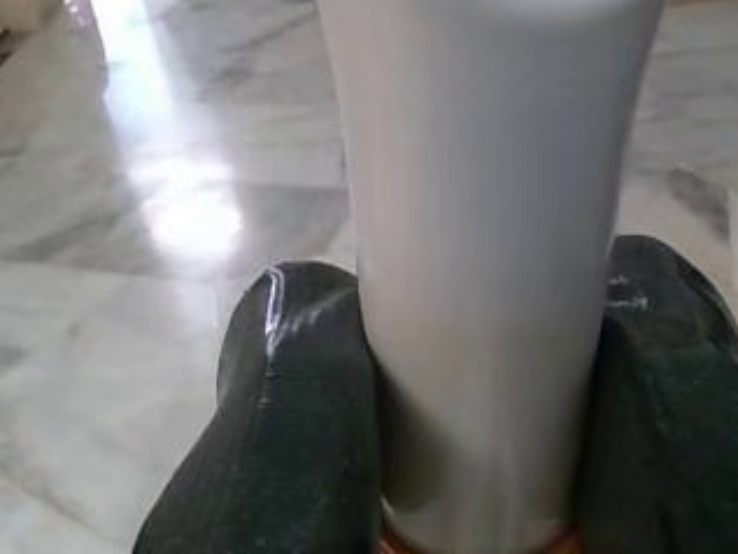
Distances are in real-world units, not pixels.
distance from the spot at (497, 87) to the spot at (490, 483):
4 cm
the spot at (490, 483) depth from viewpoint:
8 cm
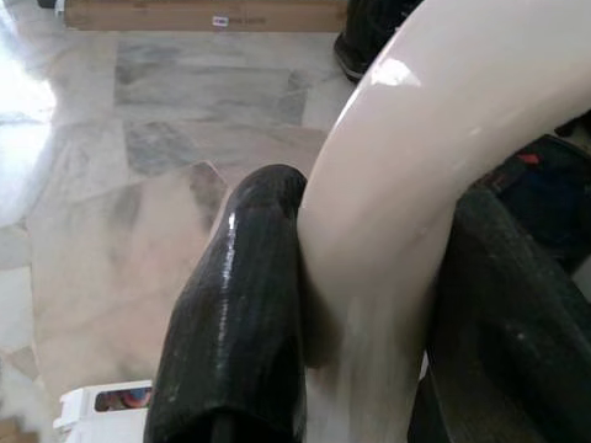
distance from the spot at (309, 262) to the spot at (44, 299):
96 cm
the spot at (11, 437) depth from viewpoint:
74 cm
